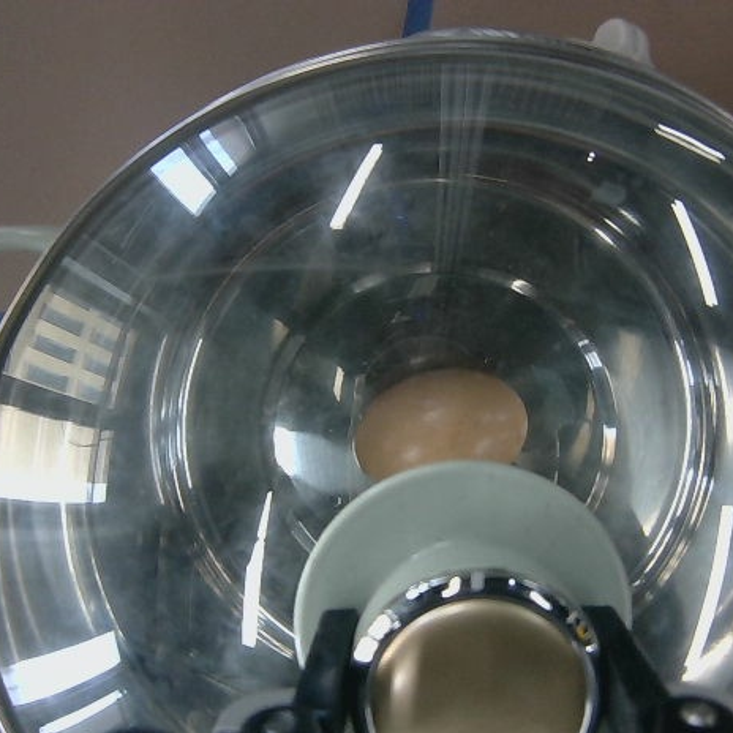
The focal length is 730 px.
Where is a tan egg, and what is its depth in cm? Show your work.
Position in the image: (444, 414)
Endpoints: (357, 431), (525, 409)
Apparent size = √((525 - 357)² + (431 - 409)²) = 169 px
Physical size ≈ 5.9 cm
Depth = focal length × physical size / apparent size = 730 × 5.9 / 169 = 25.5 cm
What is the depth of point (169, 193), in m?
0.18
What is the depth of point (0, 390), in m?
0.17
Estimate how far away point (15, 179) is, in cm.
29.4
